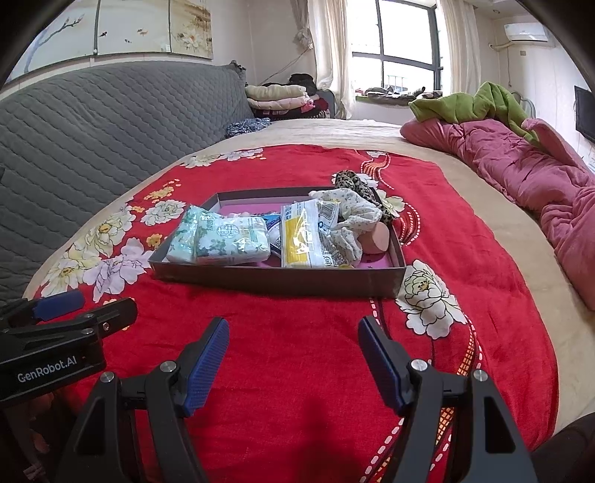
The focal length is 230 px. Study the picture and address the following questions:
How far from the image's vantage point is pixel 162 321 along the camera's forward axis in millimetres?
214

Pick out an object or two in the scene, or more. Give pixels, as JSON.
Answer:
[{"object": "tv", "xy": [585, 112]}]

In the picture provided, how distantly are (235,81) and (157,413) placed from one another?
1982mm

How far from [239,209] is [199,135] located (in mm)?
906

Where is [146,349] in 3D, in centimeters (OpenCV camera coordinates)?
(-15.3, 9.2, 18.5)

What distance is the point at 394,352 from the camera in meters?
0.082

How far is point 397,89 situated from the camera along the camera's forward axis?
8.062 ft

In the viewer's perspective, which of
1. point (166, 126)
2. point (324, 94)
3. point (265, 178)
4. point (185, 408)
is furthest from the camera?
point (324, 94)

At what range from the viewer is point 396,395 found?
63mm

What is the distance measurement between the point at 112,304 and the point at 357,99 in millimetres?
3041

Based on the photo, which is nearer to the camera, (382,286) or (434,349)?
(434,349)

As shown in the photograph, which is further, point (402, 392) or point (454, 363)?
point (454, 363)

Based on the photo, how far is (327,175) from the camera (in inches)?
19.64

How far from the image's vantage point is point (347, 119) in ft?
7.036

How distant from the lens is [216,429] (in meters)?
0.132

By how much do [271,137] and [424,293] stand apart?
1.015m

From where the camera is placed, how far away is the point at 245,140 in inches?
38.22

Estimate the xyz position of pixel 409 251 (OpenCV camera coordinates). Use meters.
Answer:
(0.145, -0.011, 0.263)
